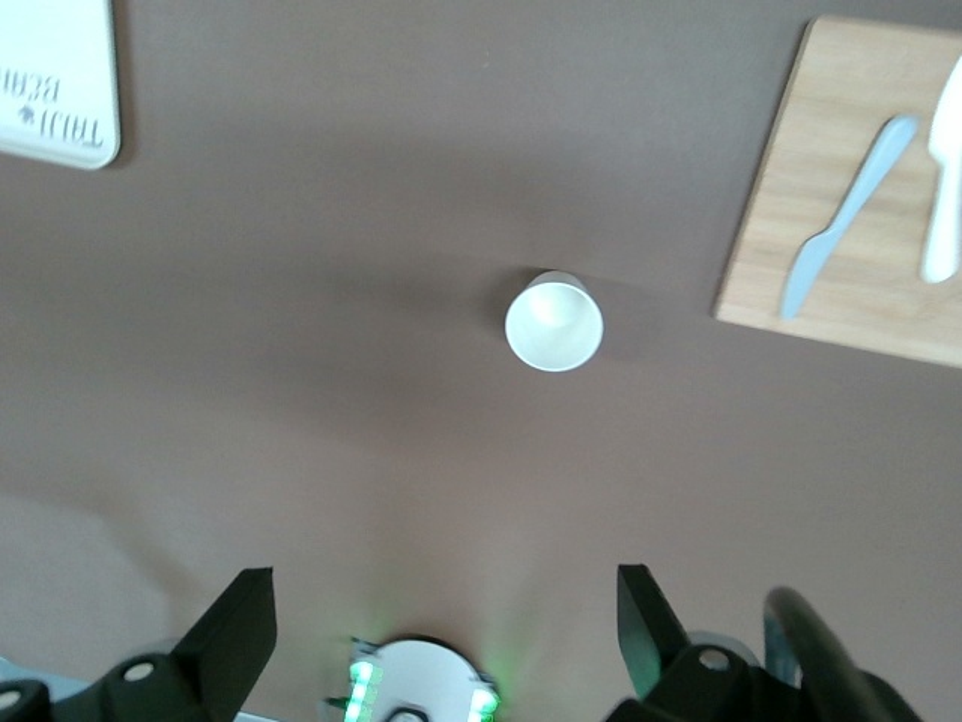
Work out how far the cup is from the camera's viewpoint. (in metres) Answer: Roughly 0.493 metres
Is the breadth of the cup smaller than 0.12 metres? Answer: Yes
